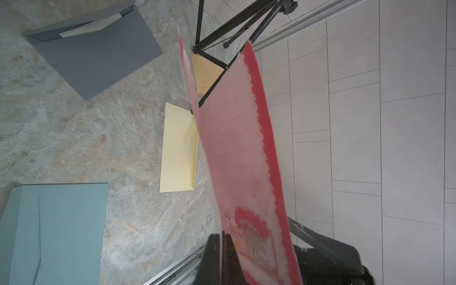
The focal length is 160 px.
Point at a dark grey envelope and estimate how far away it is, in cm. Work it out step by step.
Location: (92, 58)
Edge pixels: (53, 68), (143, 19)
Apparent size = sqrt((143 - 53)^2 + (68 - 19)^2) = 102 px
True size: about 21.1 cm
Depth = focal length * true size / apparent size = 160 * 21.1 / 102 = 33.1 cm
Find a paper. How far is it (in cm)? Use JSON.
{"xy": [179, 151], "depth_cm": 44.4}
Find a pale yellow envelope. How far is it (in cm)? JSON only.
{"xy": [208, 71], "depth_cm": 52.6}
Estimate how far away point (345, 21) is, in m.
0.519
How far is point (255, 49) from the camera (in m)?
0.715
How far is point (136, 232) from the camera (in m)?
0.358
